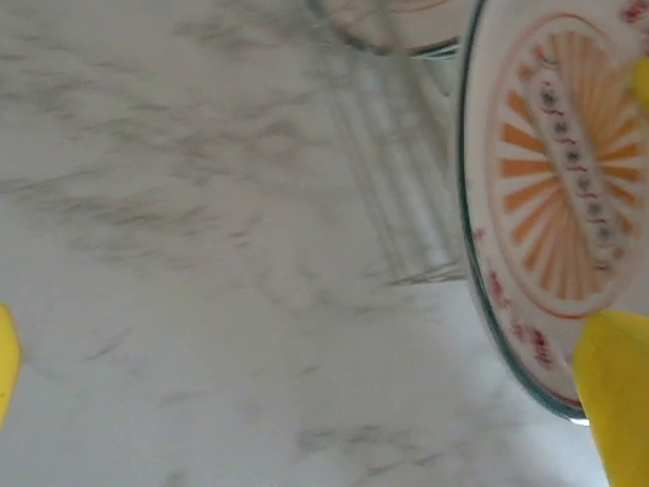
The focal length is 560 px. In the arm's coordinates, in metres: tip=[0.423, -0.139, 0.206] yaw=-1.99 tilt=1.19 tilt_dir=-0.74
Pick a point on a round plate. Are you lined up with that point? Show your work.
Round plate: at (588, 218)
Going straight down, the gripper lands at: (1, 428)
Error right in the image ≈ 0.166 m
Error up in the image ≈ 0.079 m
Image right, in the arm's axes = (cos(yaw), sin(yaw)) = (cos(-1.99), sin(-1.99)) = (-0.407, -0.913)
Image up, in the arm's axes = (-sin(yaw), cos(yaw)) = (0.913, -0.407)
Move = error right × image right + error up × image up = 0.166 × (-0.407, -0.913) + 0.079 × (0.913, -0.407) = (0.005, -0.184) m
Goal = tip + move = (0.423, -0.139) + (0.005, -0.184) = (0.428, -0.323) m
Distance to move = √(0.005² + (-0.184)²) = 0.184 m
Lined up (within 0.02 m)? 0.184 ≥ 0.02, so no
